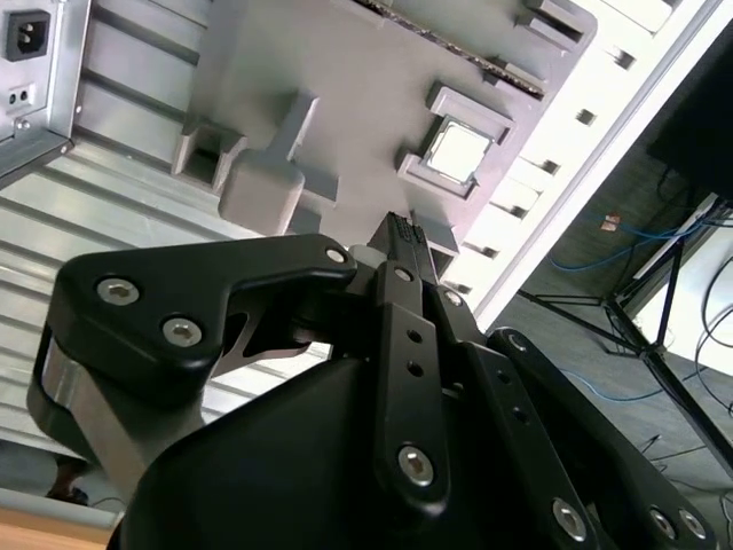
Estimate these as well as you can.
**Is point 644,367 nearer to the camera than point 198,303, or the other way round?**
Point 198,303

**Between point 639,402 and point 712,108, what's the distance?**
113.7 cm

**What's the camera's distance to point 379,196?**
33.3 cm

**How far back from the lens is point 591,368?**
161.2 cm

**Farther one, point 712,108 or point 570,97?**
Point 712,108

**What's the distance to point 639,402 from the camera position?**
172.1 cm

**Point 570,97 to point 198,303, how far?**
30.7 cm

